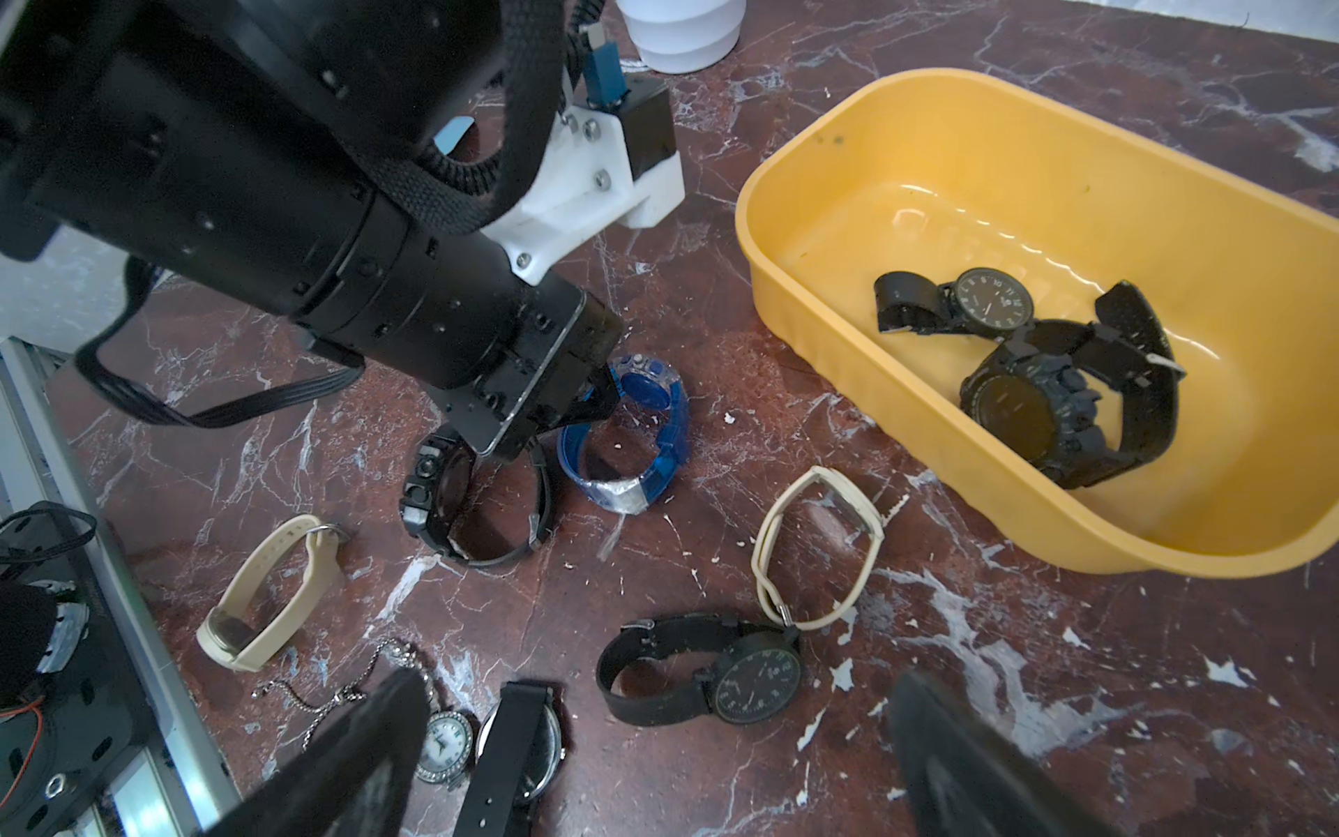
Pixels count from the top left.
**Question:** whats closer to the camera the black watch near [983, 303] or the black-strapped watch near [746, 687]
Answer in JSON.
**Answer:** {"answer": "black-strapped watch"}

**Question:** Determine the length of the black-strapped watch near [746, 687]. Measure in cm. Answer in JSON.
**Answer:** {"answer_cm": 8.7}

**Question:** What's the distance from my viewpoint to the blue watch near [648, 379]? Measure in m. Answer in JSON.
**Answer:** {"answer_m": 0.249}

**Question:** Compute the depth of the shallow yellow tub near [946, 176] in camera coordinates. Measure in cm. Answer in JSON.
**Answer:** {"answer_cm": 28.5}

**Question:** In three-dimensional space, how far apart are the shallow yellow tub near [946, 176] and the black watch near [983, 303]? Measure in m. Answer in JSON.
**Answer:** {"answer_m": 0.087}

